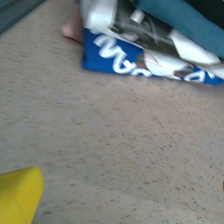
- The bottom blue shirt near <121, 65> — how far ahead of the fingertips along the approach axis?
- 0.169 metres
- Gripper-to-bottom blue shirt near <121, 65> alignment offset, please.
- 0.016 metres left, 0.019 metres up
